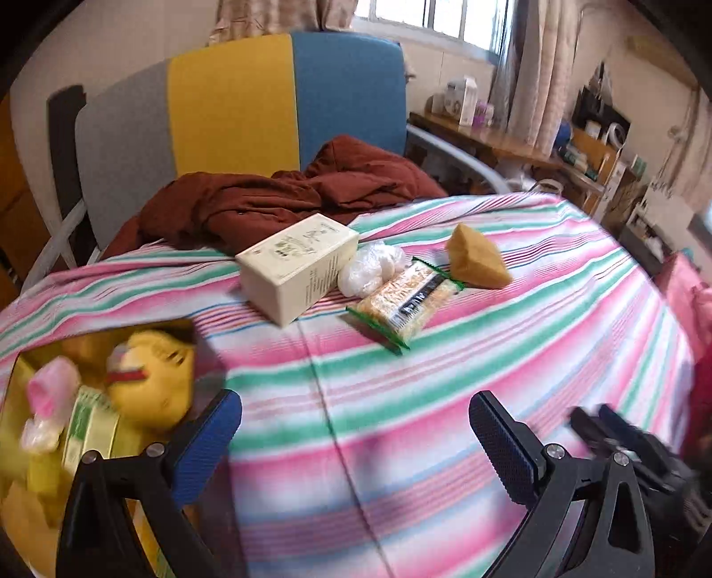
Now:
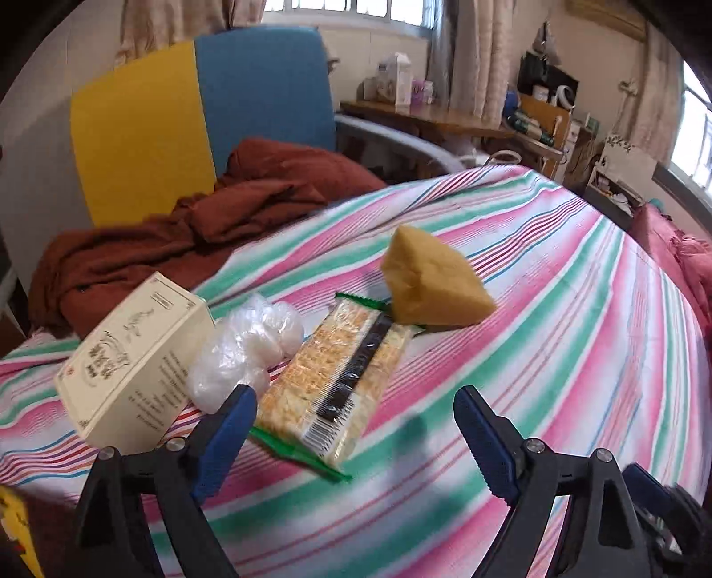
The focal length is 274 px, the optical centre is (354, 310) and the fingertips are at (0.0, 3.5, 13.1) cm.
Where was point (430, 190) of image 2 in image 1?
[481, 204]
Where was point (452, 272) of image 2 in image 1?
[488, 255]
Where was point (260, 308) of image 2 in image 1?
[386, 247]
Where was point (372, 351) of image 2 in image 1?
[431, 290]
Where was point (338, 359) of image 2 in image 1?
[412, 289]
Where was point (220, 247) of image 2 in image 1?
[342, 211]
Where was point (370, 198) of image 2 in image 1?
[441, 202]
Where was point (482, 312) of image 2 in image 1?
[503, 281]
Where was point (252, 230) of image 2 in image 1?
[365, 206]
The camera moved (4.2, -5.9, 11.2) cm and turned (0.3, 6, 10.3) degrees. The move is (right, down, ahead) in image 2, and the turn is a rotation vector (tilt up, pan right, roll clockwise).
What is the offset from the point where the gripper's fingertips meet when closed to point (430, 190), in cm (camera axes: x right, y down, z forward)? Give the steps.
Match in image 1: (481, 204)
Lens distortion: too large to triangulate
Depth by eye ≈ 27.8 cm
Right of the camera ≈ 8.5 cm
Down from the camera ≈ -13.5 cm
From the fingertips = (right, down, depth) - fingertips = (8.5, -13.5, 27.8) - (0.0, 3.5, 13.1) = (8.5, -17.0, 14.7) cm
Between the fingers? no
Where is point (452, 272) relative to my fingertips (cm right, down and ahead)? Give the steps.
Match in image 1: (488, 255)
Lens distortion: too large to triangulate
Depth by eye ≈ 16.4 cm
Right of the camera ≈ 6.2 cm
Down from the camera ≈ -2.4 cm
From the fingertips = (right, down, depth) - fingertips = (6.2, -2.4, 16.4) - (0.0, 3.5, 13.1) = (6.2, -5.9, 3.3) cm
Between the fingers? no
